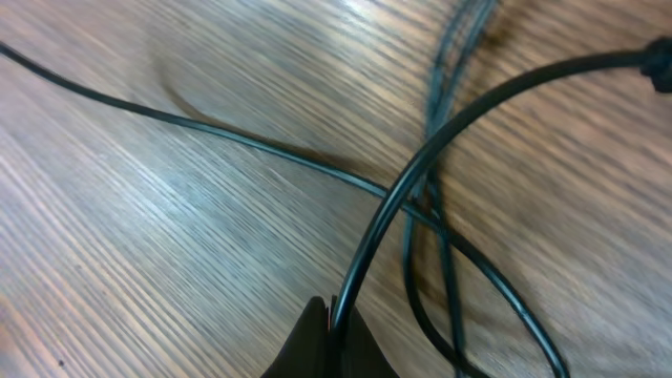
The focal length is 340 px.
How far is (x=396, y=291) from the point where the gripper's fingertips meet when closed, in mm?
23

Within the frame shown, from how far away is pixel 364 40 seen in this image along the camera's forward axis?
10.1 cm

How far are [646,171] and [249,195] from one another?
0.371 ft

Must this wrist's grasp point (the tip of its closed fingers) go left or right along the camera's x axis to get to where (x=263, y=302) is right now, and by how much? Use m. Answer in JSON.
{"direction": "left", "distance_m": 0.026}

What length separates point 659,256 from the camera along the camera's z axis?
0.08 meters

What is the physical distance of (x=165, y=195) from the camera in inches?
5.52

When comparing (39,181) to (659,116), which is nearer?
(659,116)

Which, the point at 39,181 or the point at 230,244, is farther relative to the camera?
the point at 39,181

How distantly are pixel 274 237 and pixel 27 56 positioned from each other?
0.519 feet

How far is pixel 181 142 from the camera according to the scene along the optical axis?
133 millimetres

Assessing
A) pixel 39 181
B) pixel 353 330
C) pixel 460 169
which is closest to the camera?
pixel 353 330

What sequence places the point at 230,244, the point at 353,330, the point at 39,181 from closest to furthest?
the point at 353,330 < the point at 230,244 < the point at 39,181

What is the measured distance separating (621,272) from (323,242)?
0.264 feet

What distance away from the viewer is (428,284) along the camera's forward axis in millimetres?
102

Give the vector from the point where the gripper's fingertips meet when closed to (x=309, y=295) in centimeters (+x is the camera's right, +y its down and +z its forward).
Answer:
(-0.8, 0.3, 2.4)

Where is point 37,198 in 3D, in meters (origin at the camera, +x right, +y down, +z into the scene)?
(-0.155, 0.006, 0.177)

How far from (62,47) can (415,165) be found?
0.556 feet

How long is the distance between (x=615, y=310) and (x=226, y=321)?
12.7cm

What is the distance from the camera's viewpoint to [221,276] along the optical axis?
13.4cm

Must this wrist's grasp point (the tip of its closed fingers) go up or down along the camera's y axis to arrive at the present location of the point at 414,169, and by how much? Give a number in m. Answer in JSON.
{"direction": "up", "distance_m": 0.040}

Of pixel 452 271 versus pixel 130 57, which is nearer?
pixel 452 271

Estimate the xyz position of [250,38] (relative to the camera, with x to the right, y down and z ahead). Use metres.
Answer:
(-0.028, -0.051, 0.115)

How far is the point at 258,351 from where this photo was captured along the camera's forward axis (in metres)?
0.13

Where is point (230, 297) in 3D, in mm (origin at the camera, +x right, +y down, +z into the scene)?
(-40, 43, 133)

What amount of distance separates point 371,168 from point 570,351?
0.07 meters

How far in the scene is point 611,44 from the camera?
78 millimetres

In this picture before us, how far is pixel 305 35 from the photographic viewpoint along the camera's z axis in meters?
0.11
